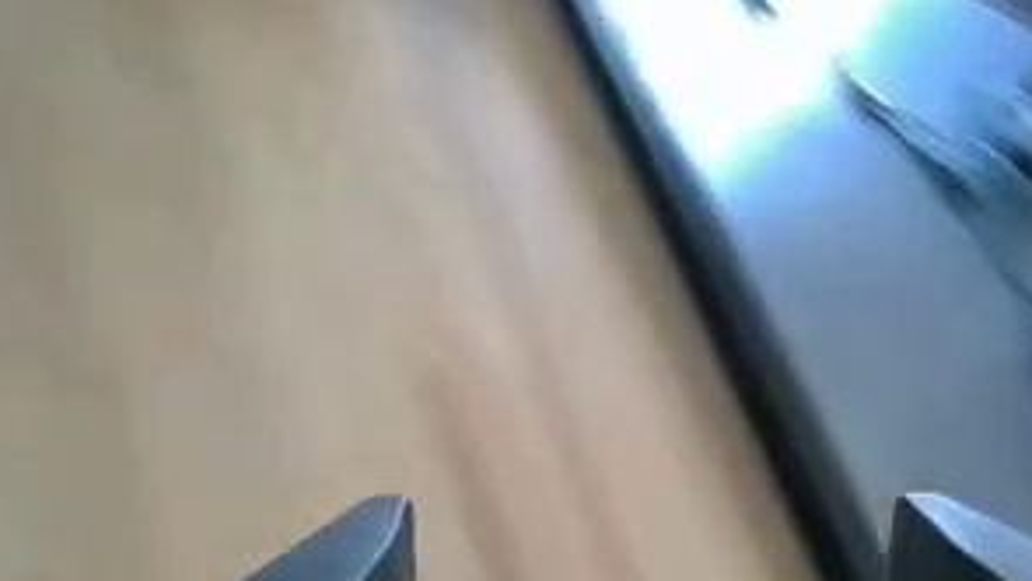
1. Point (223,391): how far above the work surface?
0.0 centimetres
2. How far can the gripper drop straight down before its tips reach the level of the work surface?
17.5 centimetres
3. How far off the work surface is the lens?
24.6 centimetres
